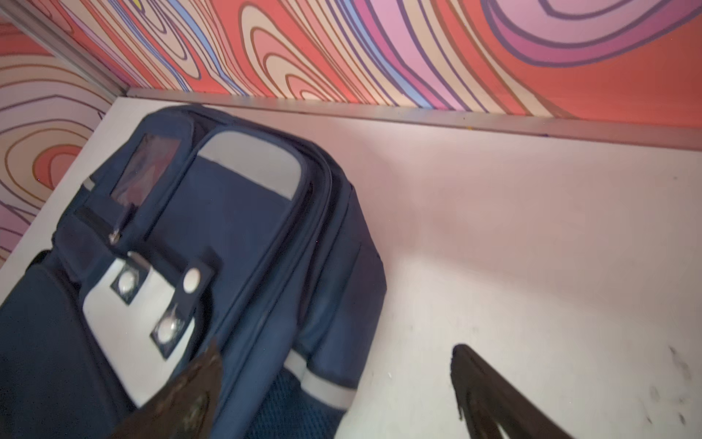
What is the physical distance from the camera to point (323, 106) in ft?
1.167

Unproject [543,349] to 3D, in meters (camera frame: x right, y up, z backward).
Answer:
(0.150, -0.090, -0.182)

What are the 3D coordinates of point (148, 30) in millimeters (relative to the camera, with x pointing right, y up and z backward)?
(-291, 263, -369)

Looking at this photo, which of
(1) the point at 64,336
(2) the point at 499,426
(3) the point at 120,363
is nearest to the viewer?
(2) the point at 499,426

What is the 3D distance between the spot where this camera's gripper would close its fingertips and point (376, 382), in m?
0.137

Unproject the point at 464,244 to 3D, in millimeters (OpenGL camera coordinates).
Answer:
(114, -22, -227)

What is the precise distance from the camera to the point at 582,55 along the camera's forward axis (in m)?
0.209

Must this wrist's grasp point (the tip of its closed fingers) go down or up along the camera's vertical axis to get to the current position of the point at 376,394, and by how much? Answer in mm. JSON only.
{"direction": "down", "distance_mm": 84}

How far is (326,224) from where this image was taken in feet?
0.628

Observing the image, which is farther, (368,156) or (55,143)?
(55,143)

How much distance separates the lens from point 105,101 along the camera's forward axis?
0.523 m

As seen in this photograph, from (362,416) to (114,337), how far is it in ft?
0.646

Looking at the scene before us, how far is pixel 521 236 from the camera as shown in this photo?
218mm

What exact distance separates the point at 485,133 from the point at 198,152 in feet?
0.977

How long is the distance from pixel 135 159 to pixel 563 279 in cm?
44.4

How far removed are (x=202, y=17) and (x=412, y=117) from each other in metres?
0.293

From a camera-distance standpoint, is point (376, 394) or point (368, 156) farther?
point (368, 156)

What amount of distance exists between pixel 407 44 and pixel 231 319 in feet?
0.933

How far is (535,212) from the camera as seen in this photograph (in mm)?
223

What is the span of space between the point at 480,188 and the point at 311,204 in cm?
17.2

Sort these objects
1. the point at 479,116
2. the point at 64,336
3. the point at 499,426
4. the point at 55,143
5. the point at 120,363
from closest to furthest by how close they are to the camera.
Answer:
the point at 499,426, the point at 120,363, the point at 64,336, the point at 479,116, the point at 55,143

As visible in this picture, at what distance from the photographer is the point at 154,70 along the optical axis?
45.1cm

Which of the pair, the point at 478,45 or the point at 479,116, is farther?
the point at 479,116

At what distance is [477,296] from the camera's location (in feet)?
0.684

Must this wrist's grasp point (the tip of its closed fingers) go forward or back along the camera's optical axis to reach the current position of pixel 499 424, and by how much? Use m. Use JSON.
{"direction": "back", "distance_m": 0.023}

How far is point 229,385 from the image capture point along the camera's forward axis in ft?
0.507

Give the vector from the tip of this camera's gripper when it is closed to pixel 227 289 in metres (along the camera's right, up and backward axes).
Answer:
(-0.080, 0.005, -0.076)
